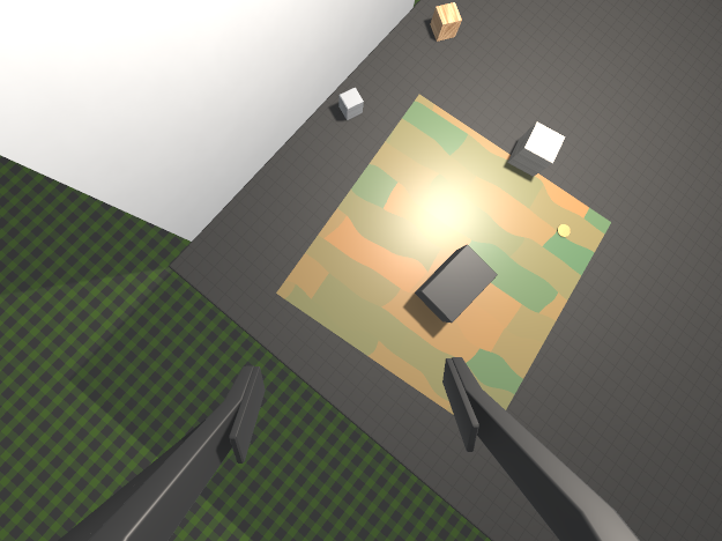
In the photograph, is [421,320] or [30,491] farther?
[30,491]

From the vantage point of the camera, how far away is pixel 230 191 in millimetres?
815

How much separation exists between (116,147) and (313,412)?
0.899 meters

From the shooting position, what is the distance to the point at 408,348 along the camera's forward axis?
0.430 m

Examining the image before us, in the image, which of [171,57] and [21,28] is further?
[171,57]

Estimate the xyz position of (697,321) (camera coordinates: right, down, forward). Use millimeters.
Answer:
(493, 76, 462)

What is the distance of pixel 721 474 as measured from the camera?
1.435ft

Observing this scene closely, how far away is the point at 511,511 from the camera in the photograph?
41.3cm

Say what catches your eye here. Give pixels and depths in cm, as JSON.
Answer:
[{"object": "block", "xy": [350, 103], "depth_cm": 43.7}, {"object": "coin", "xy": [563, 230], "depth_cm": 46.3}, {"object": "box", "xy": [455, 283], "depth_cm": 40.4}, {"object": "cube", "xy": [536, 149], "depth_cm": 43.0}]

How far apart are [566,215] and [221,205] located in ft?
2.512

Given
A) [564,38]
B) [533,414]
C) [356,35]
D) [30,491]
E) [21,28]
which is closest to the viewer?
[21,28]

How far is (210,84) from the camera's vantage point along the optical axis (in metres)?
0.535

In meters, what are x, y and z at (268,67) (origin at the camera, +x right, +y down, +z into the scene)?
(-0.182, -0.400, 0.621)

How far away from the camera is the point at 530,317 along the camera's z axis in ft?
1.464

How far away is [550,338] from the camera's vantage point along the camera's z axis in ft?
1.459

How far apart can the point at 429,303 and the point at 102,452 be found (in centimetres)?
119.7

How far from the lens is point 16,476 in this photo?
3.178 ft

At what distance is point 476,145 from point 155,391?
1.163m
